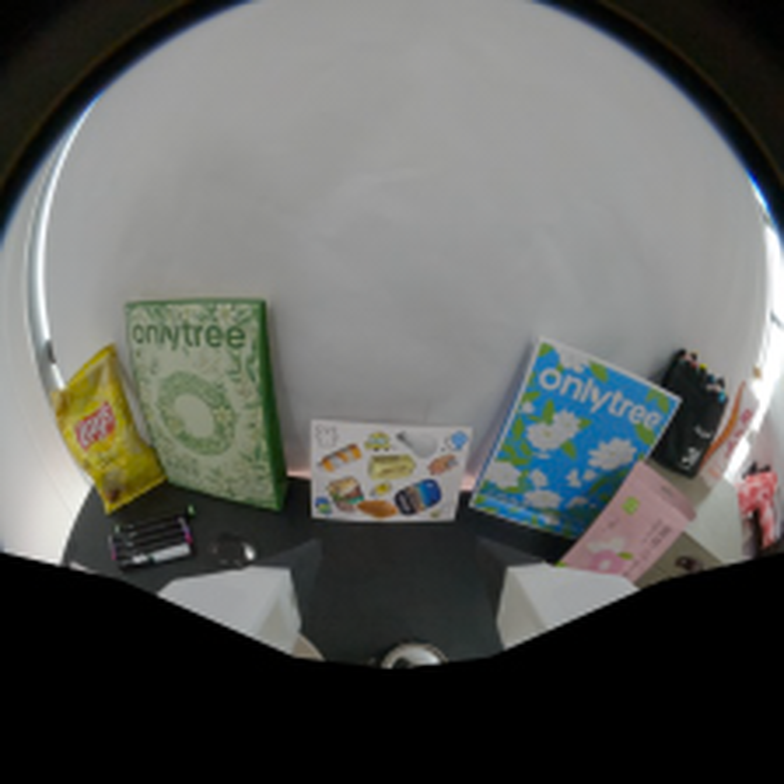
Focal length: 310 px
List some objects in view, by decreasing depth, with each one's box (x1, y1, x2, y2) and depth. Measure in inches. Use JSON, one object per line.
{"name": "white sticker sheet", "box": [312, 420, 472, 525], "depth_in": 15.5}
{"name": "blue floral onlytree box", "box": [472, 340, 679, 539], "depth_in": 12.1}
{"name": "green onlytree box", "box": [126, 298, 287, 511], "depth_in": 11.5}

